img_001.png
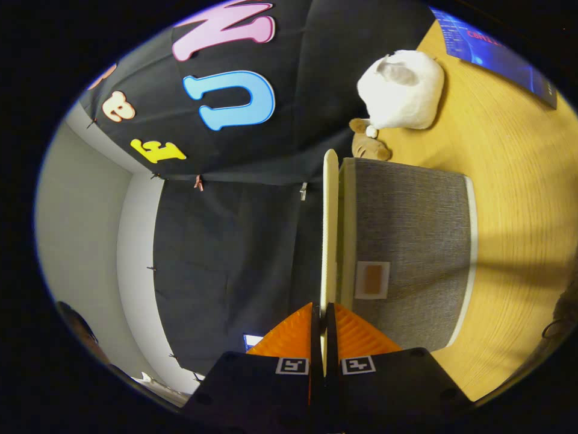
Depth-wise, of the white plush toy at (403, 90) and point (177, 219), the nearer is the white plush toy at (403, 90).
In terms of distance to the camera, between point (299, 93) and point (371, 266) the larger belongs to point (299, 93).
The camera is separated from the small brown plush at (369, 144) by 0.463 m.
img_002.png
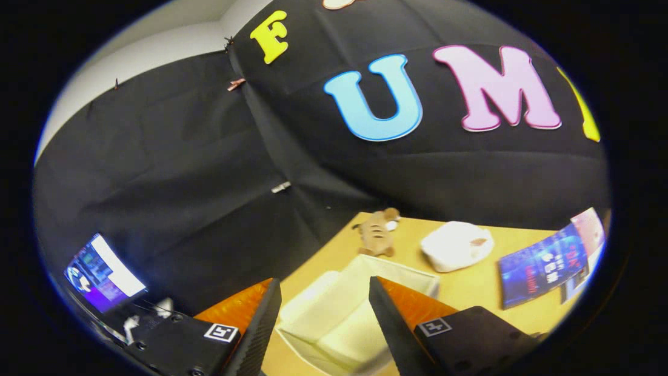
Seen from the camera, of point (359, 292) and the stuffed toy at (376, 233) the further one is the stuffed toy at (376, 233).
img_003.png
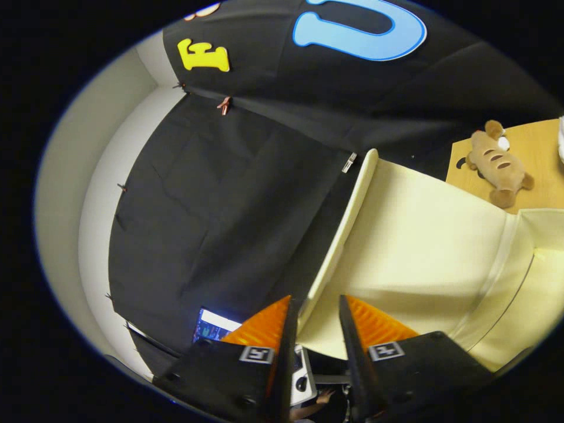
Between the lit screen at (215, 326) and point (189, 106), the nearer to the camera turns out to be the lit screen at (215, 326).
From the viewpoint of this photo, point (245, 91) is 0.740 m away.
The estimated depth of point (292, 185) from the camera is 0.828 m.
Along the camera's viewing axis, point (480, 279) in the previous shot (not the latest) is 0.346 m out.
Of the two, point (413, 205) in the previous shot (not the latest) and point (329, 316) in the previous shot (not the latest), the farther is point (413, 205) in the previous shot (not the latest).
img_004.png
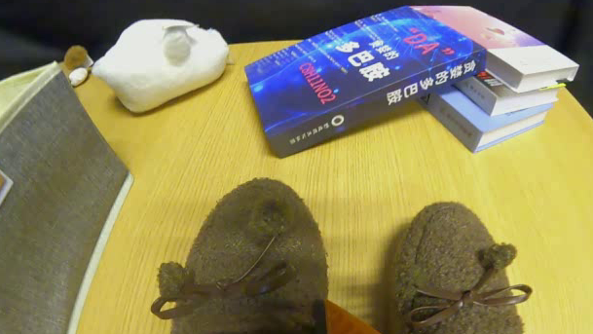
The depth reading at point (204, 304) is 0.122 m.
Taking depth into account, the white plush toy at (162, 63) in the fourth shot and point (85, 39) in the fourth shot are 0.436 m apart.
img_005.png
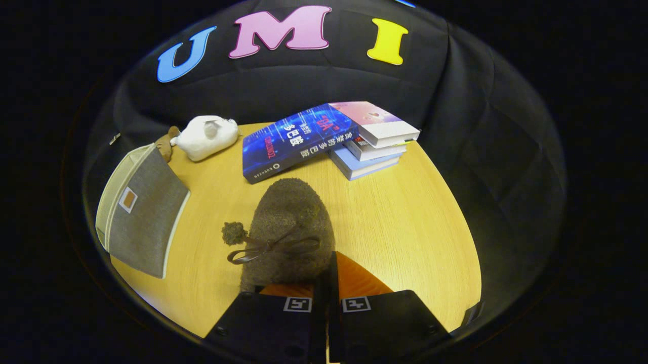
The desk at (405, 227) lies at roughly 0.283 m from the camera.
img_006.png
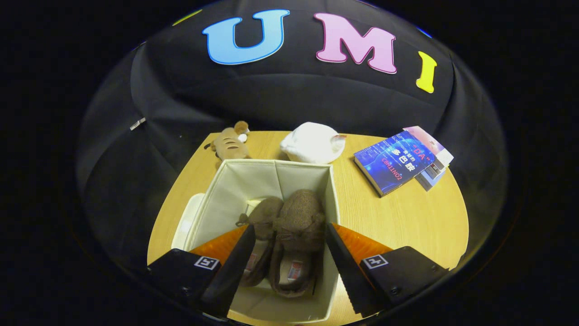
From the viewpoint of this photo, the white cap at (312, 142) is 0.365 m away.
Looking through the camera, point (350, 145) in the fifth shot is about 0.365 m away.
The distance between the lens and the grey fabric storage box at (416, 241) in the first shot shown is 0.158 m.
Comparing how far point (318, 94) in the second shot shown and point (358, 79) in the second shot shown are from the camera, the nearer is point (358, 79) in the second shot shown.
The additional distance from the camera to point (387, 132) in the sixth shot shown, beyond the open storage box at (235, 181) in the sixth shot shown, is 0.364 m.
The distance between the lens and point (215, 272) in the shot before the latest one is 0.202 m.
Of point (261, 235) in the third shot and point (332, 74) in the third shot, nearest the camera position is point (332, 74) in the third shot.
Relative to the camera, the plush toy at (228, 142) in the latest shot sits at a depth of 0.455 m.
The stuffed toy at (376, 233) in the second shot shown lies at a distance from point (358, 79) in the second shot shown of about 0.597 m.
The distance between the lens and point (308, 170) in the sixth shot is 0.233 m.
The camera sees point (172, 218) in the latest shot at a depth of 0.313 m.
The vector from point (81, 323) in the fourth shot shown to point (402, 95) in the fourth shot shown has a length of 0.419 m.
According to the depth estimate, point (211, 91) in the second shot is 0.849 m from the camera.
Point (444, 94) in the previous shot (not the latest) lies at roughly 0.502 m from the camera.
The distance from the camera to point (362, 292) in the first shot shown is 0.156 m.
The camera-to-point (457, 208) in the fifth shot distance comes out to 0.311 m.
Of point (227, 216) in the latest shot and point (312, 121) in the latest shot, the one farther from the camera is point (312, 121) in the latest shot.
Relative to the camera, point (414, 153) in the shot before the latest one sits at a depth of 0.441 m.
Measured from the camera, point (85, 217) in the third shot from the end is 0.256 m away.
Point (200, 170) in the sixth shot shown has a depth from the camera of 0.449 m.
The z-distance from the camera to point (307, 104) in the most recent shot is 0.537 m.
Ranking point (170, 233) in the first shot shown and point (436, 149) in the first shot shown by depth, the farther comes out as point (170, 233) in the first shot shown.
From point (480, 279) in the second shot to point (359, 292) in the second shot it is 0.319 m.
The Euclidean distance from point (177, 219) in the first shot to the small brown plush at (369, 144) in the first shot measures 1.313 m.
